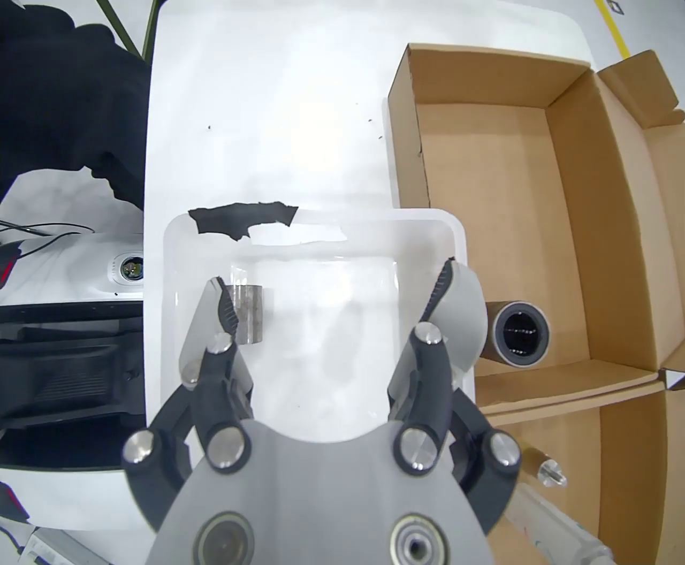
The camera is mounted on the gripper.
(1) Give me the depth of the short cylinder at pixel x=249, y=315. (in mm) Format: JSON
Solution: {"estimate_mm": 217}
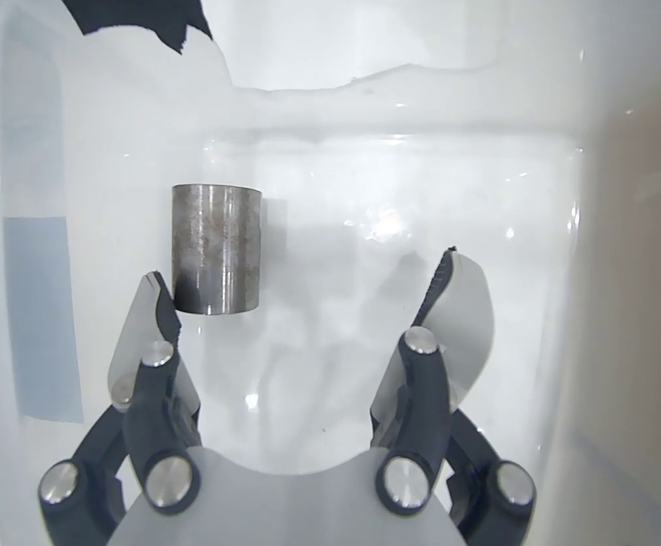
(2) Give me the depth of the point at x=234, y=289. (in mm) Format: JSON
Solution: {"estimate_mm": 122}
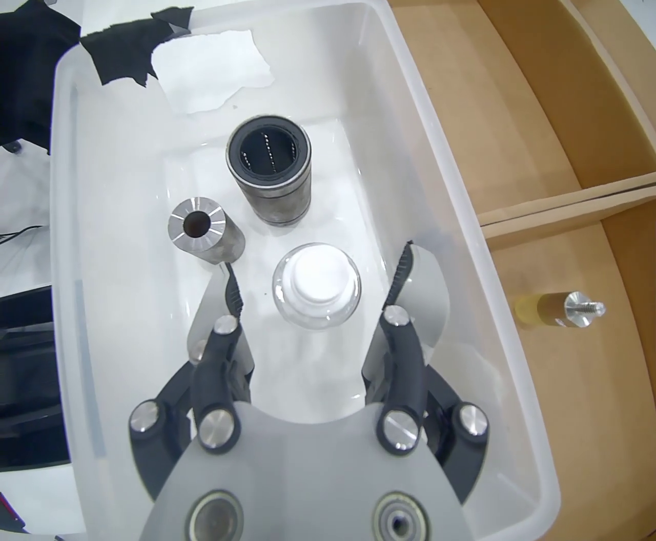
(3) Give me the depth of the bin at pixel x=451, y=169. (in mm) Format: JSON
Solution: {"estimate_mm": 118}
